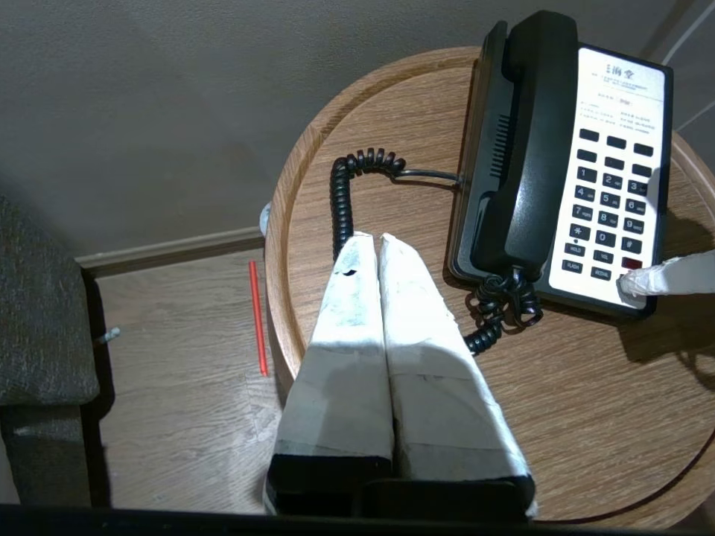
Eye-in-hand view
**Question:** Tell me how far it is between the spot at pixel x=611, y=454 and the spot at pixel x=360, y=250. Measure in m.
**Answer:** Close to 0.322 meters.

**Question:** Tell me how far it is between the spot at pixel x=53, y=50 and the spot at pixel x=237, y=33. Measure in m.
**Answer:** Close to 0.170 meters.

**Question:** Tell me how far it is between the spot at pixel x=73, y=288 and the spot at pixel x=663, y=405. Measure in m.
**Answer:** Close to 0.764 meters.

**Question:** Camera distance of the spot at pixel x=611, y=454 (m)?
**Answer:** 0.347 meters from the camera.

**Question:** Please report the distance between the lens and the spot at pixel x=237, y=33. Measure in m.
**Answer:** 0.466 meters.

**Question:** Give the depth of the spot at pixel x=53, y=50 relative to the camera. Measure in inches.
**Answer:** I'd estimate 16.8 inches.

